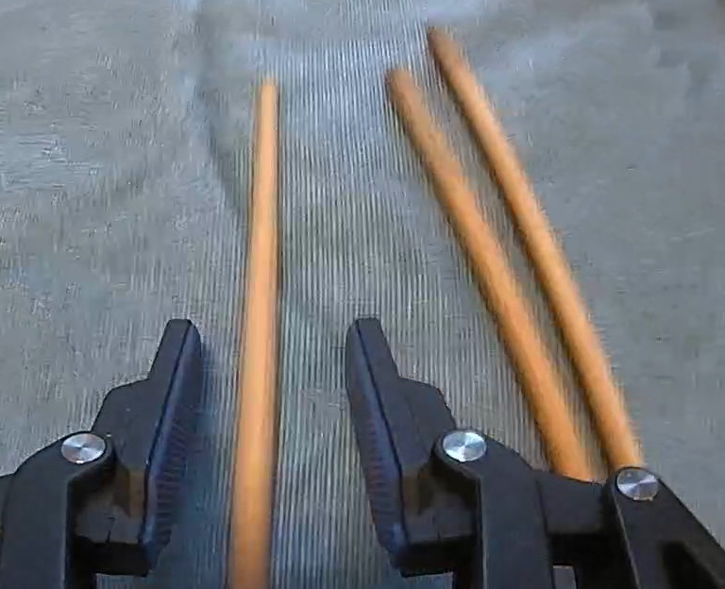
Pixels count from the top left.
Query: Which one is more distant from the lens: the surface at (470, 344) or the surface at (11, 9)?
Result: The surface at (11, 9)
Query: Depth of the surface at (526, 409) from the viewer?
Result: About 131 millimetres
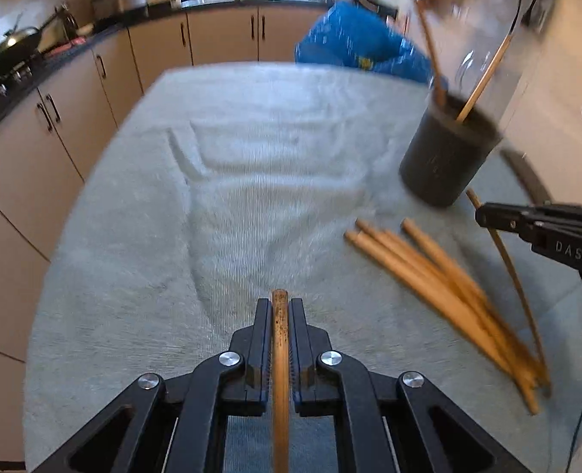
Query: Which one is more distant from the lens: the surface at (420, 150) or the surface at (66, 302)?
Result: The surface at (420, 150)
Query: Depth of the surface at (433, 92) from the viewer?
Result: About 187 millimetres
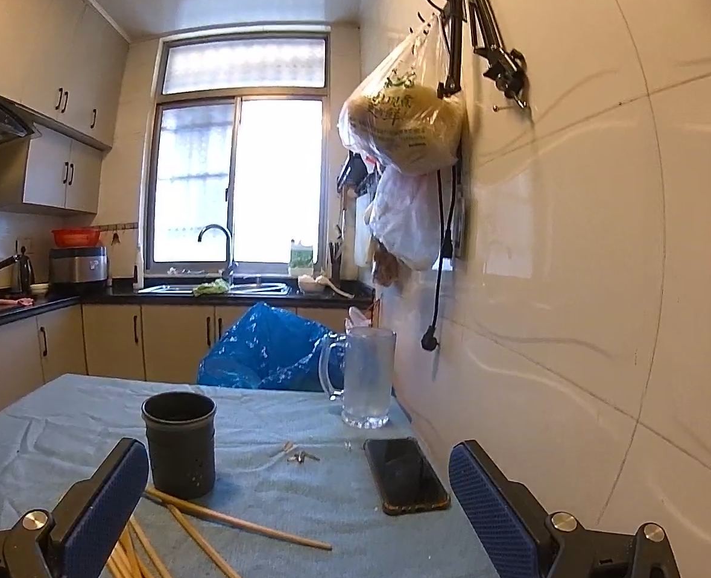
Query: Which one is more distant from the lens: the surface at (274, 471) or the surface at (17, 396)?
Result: The surface at (17, 396)
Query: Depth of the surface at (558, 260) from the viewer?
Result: About 410 millimetres
